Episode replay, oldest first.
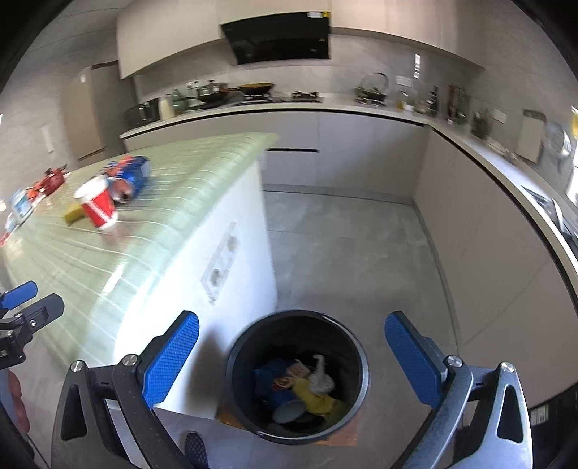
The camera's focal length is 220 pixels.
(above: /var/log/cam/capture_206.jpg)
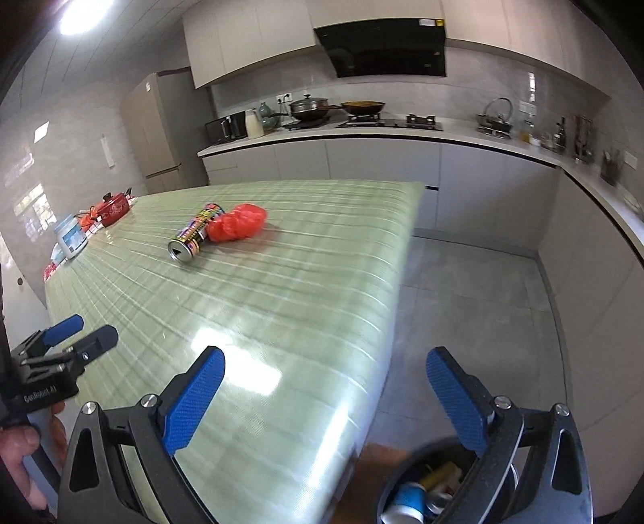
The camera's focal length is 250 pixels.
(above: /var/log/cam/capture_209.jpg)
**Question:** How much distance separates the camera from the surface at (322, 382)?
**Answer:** 20.5 cm

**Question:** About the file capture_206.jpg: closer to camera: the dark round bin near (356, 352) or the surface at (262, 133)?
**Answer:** the dark round bin near (356, 352)

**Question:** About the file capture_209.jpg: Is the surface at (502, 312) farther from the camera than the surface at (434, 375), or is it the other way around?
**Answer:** the surface at (502, 312)

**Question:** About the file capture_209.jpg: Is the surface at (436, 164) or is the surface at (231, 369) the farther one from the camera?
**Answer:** the surface at (436, 164)

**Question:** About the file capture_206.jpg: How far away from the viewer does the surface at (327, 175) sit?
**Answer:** 174.4 cm

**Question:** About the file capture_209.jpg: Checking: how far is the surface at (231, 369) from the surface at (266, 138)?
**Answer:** 186.5 cm

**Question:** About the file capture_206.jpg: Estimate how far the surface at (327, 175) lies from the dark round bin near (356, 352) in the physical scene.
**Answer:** 162.7 cm

